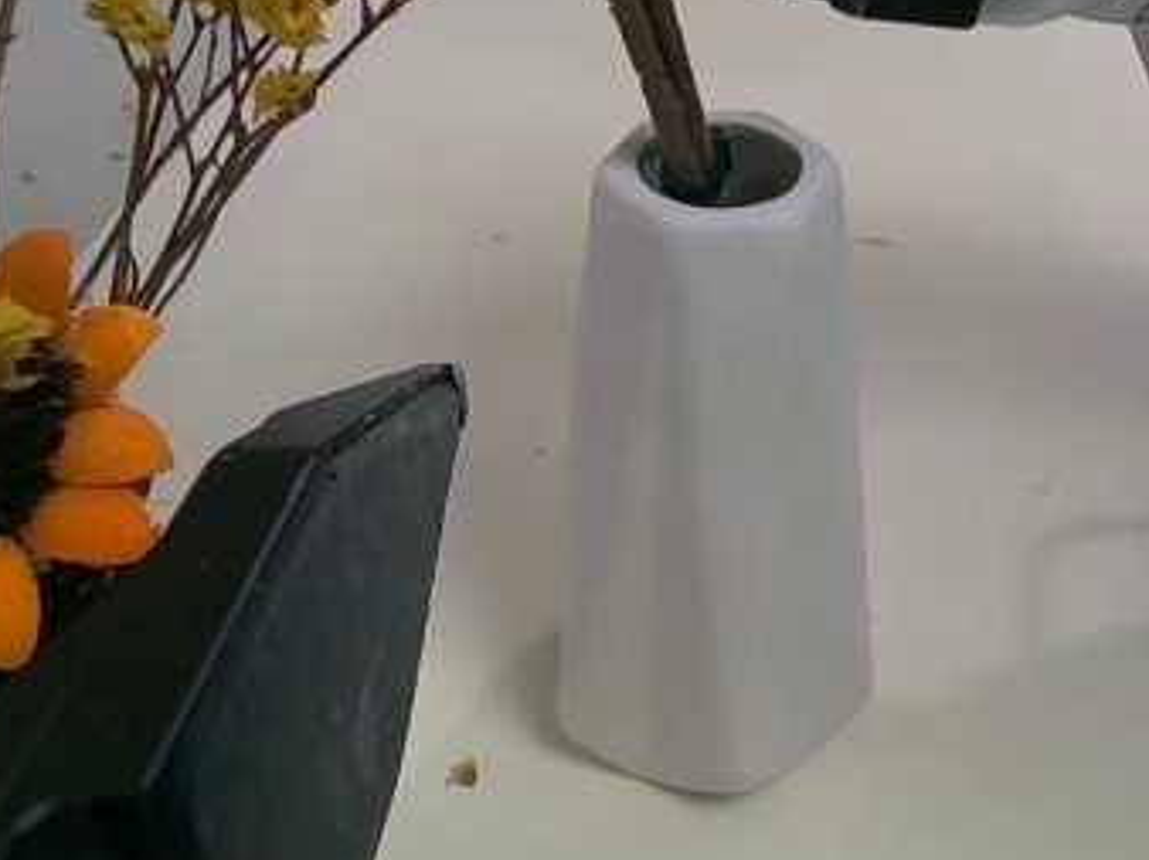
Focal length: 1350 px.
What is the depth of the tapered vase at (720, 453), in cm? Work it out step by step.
True span ≈ 5.9 cm
Opposite edges: (565, 448), (857, 458)
Span in pixels = √((857 − 565)² + (458 − 448)²) = 292 px
Depth = focal length × true span / span in pixels = 1350 × 5.9 / 292 = 27.3 cm
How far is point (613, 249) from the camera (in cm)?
24.0
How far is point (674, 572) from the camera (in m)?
0.270
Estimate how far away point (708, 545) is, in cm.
26.6
